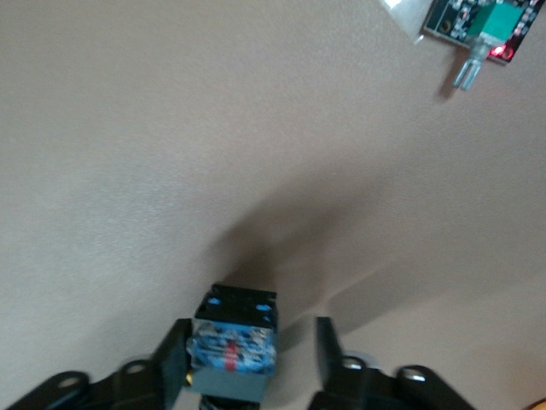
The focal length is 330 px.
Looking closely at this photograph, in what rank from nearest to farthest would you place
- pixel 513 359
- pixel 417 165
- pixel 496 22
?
1. pixel 496 22
2. pixel 417 165
3. pixel 513 359

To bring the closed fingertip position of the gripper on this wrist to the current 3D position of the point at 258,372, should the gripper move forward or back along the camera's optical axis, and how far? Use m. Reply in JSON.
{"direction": "back", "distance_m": 0.030}

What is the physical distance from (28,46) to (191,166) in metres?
0.08

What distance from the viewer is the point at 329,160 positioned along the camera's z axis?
0.14m

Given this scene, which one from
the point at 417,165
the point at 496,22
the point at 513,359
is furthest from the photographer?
the point at 513,359

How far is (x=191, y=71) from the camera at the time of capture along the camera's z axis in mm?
133

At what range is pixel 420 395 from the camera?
95mm

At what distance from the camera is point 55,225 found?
6.20 inches

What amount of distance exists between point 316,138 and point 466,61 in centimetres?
6.1

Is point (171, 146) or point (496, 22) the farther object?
point (171, 146)

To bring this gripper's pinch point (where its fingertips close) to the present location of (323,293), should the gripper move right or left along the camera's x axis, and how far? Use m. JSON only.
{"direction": "right", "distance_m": 0.033}

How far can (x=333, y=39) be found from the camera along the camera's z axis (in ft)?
0.41

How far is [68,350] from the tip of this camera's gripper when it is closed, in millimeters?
104

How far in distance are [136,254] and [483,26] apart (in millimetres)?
167

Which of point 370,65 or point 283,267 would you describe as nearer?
point 370,65

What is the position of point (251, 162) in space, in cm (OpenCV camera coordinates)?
(-1.0, -2.0, 14.2)

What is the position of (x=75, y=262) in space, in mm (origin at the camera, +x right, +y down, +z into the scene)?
(-99, 27, 162)

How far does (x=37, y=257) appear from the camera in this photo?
0.16 metres

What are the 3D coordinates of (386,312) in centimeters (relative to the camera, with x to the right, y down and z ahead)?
(5.3, 4.9, 15.6)

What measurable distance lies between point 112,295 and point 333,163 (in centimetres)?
12.7

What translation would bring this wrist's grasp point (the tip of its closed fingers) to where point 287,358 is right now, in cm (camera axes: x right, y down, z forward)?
(1.6, 1.4, 0.3)

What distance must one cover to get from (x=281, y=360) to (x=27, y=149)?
0.16m

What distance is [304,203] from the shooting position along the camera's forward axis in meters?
0.14

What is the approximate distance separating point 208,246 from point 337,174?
2.64 inches

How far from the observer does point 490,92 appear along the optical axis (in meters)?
0.13

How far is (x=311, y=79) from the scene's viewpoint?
0.428 ft

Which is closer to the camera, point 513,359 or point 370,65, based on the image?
point 370,65
